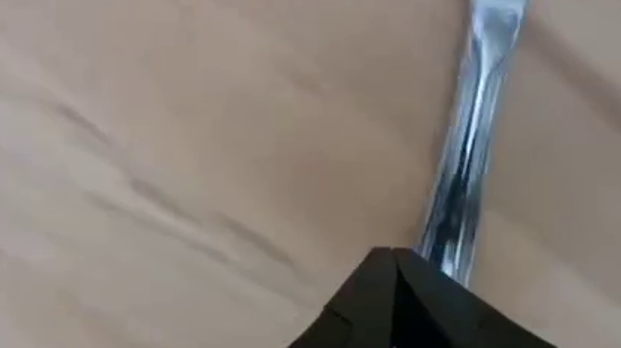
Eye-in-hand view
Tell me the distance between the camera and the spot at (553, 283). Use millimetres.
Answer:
126 millimeters or so.
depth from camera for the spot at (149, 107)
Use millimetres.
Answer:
127 millimeters.
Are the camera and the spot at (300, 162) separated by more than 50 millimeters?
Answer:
yes
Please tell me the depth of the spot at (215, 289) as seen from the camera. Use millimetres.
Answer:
Close to 135 millimeters.
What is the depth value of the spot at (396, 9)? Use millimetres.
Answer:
Maybe 118 millimeters.
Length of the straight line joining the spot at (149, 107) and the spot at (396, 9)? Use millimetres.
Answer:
Around 67 millimeters.
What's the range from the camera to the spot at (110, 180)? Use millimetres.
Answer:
The camera is 132 millimeters from the spot at (110, 180).
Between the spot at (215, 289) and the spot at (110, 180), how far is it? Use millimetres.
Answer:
They're about 40 millimeters apart.
